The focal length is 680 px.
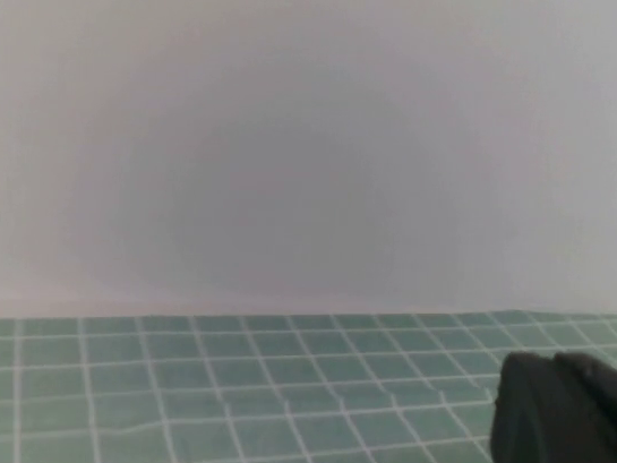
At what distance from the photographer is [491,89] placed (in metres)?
0.646

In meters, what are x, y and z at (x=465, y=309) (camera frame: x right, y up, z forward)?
(0.174, -0.087, 0.767)

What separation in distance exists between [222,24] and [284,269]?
238 millimetres

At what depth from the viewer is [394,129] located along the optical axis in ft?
2.088

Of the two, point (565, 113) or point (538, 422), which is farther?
point (565, 113)

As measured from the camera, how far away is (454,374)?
617 millimetres

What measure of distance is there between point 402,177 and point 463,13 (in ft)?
0.508

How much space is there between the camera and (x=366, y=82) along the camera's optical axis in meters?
0.611

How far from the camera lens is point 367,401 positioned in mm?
557

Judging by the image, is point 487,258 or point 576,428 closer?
point 576,428

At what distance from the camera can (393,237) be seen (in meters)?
0.686

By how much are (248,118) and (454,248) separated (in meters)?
0.261

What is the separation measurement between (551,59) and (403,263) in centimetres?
23.7

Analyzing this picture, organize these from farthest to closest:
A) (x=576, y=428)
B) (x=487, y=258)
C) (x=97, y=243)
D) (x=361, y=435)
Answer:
(x=487, y=258)
(x=97, y=243)
(x=361, y=435)
(x=576, y=428)

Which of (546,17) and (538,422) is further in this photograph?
(546,17)

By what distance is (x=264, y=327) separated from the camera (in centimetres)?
63.5

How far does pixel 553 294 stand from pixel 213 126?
43.0 cm

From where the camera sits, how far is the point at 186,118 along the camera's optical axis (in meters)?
0.579

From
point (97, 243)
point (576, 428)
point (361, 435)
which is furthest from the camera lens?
point (97, 243)

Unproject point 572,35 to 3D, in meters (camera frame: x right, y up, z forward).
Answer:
(0.241, 0.180, 0.644)

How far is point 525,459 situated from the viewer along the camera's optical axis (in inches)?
3.93

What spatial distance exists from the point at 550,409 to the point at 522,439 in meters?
0.012

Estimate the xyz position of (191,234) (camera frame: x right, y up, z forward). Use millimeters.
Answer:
(-107, -3, 625)
